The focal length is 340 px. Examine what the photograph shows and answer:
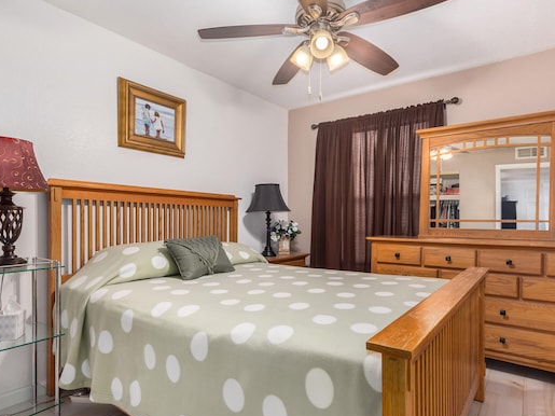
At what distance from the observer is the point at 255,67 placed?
2.98 meters

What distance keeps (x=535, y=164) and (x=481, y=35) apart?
40.3 inches

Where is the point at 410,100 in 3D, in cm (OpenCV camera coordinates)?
(125, -101, 325)

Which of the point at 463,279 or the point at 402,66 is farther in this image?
the point at 402,66

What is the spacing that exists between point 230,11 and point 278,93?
58.6 inches

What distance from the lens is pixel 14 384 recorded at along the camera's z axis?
193 cm

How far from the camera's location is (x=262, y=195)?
3.40 metres

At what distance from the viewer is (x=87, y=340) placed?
5.58 ft

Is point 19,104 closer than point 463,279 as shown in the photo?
No

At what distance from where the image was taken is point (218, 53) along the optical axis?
108 inches

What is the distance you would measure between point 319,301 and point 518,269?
1641mm

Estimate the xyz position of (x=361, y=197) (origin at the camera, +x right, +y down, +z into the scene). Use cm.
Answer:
(85, -10, 347)

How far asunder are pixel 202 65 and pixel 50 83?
1.20 m

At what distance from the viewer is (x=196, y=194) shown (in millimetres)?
2882

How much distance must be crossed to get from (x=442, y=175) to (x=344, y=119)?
1182 millimetres

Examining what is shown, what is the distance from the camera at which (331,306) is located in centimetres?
137

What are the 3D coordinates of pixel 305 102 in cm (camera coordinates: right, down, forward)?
(32, -118, 388)

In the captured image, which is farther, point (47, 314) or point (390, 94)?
point (390, 94)

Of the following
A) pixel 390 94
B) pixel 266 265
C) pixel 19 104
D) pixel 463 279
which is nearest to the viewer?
pixel 463 279

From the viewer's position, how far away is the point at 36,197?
2034 millimetres

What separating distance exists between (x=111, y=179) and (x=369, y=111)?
2478 mm

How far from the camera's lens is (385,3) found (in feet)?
5.28

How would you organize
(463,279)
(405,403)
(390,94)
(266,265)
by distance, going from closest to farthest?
(405,403) < (463,279) < (266,265) < (390,94)
